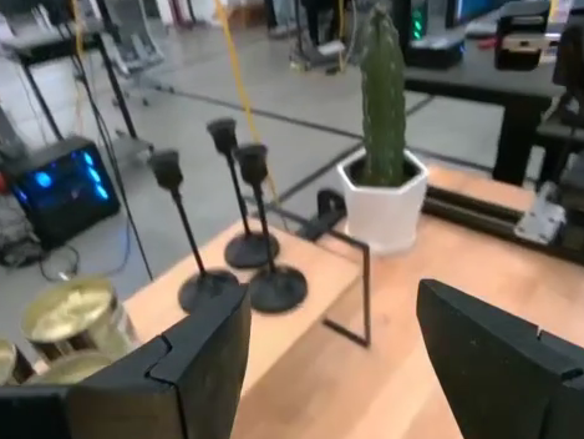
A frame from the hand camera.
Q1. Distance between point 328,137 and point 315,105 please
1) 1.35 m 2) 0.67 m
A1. 2

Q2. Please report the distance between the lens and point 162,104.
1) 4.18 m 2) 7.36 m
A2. 1

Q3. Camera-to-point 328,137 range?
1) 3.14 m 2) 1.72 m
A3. 1

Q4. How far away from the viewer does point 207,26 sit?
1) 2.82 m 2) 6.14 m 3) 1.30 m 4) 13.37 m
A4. 2

